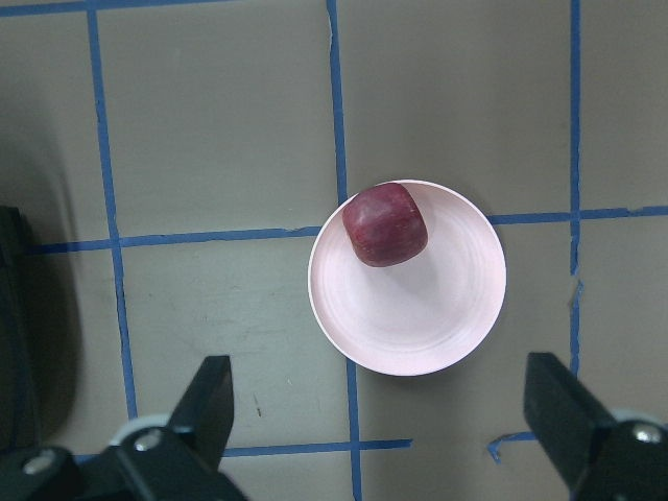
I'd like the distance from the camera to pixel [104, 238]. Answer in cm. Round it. 51 centimetres
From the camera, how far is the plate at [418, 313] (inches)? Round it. 20 inches
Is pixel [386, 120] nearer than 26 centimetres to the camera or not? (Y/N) N
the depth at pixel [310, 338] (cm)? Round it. 52 centimetres
